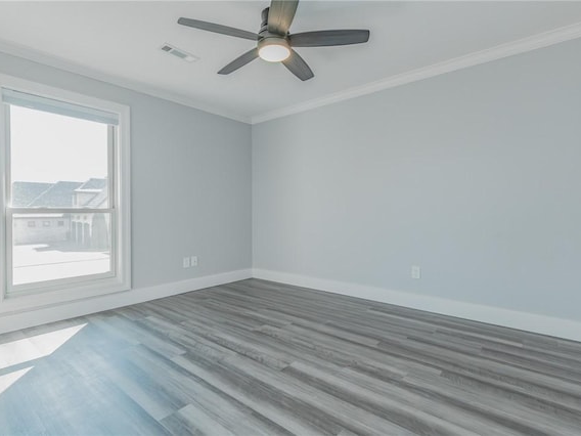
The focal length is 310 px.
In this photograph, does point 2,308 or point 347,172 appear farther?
point 347,172

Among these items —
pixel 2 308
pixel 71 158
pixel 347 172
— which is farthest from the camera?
pixel 347 172

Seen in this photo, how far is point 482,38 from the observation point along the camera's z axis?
270cm

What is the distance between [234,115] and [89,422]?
13.2 feet

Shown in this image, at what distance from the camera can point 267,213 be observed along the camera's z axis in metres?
4.76

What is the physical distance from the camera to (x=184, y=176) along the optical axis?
4035 millimetres

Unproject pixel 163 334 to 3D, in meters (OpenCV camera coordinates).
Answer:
(-1.09, 0.99, 2.63)

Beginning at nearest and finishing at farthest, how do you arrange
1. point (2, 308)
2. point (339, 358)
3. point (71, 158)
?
point (339, 358) < point (2, 308) < point (71, 158)

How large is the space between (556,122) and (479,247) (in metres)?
1.21

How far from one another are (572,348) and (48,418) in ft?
11.5

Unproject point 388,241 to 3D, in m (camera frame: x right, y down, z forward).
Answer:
(1.11, 0.26, 3.57)

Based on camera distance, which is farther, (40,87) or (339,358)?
(40,87)

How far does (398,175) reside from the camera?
3.50 metres

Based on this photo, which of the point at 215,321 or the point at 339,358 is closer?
the point at 339,358

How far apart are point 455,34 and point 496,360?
2.57 metres

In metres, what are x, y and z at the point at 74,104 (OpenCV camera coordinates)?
(-2.18, -1.14, 3.10)

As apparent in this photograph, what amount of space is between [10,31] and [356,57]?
2.92 m

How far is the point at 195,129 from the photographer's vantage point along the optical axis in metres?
4.16

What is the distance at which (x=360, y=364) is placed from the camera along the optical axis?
2.15m

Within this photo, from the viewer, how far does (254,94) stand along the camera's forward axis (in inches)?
153

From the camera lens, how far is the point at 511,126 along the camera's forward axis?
283 centimetres

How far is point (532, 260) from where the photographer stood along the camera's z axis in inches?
108

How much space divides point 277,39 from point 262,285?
3.17 m
